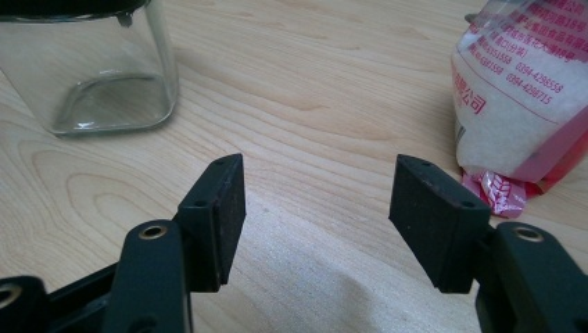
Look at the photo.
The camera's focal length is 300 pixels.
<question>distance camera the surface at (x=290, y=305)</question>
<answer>11.3 centimeters.</answer>
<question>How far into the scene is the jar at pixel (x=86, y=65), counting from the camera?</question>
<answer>14.1 centimeters.</answer>
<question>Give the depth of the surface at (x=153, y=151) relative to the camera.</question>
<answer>16.5 centimeters.</answer>
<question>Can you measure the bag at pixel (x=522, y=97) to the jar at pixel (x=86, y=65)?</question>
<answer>19.7 centimeters.</answer>
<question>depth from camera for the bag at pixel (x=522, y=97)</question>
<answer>12.8 centimeters.</answer>
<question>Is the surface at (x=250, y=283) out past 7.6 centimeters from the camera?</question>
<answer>Yep.</answer>
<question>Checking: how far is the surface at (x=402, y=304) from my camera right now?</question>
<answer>11.5 centimeters.</answer>
